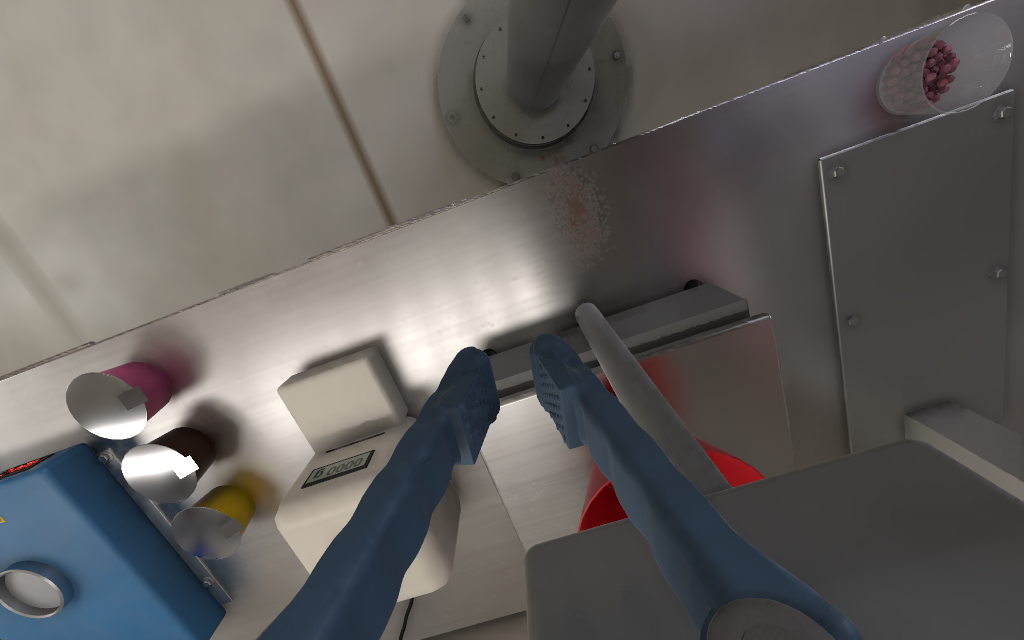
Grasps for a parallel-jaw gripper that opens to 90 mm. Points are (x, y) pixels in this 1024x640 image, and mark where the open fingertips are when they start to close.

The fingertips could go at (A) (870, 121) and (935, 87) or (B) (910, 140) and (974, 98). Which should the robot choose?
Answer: A

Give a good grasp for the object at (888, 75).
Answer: [[883, 116], [934, 24]]

